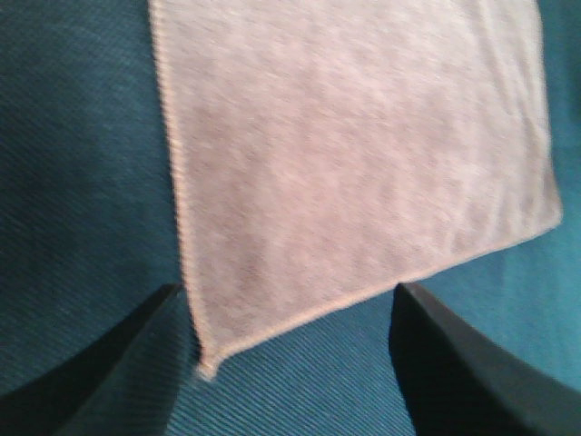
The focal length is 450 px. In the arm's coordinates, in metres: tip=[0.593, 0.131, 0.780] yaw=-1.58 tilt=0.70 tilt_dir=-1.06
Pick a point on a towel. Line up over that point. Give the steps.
Towel: pixel (363, 155)
Going straight down, the gripper lands at: (203, 281)
Error right in the image: about 0.089 m
Error up in the image: about 0.049 m
Image right, in the arm's axes = (cos(yaw), sin(yaw)) = (cos(-1.58), sin(-1.58)) = (-0.009, -1.000)
Image up, in the arm's axes = (-sin(yaw), cos(yaw)) = (1.000, -0.009)
Move = error right * image right + error up * image up = 0.089 * (-0.009, -1.000) + 0.049 * (1.000, -0.009) = (0.048, -0.089) m
Goal = tip + move = (0.593, 0.131) + (0.048, -0.089) = (0.641, 0.042) m
Length of the move = sqrt(0.048^2 + (-0.089)^2) = 0.101 m
Lined up already (within 0.02 m)? 0.101 >= 0.02, so no
